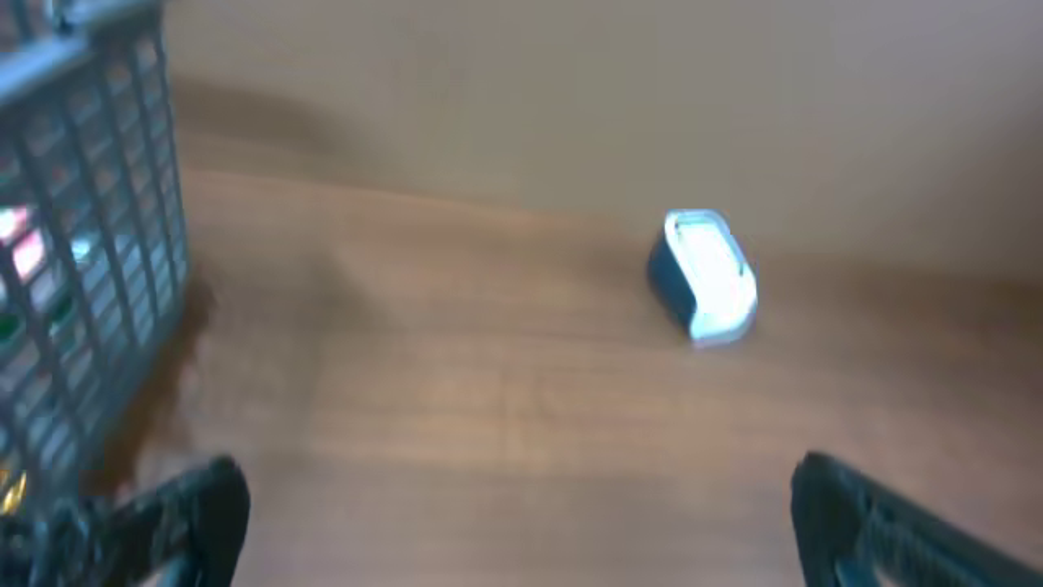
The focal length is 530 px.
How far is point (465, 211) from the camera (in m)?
0.693
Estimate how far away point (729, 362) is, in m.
0.578
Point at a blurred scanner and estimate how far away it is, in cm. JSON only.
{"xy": [704, 278], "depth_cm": 56.9}
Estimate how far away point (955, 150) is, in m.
0.685
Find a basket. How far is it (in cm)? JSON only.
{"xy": [90, 230], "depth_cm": 30.2}
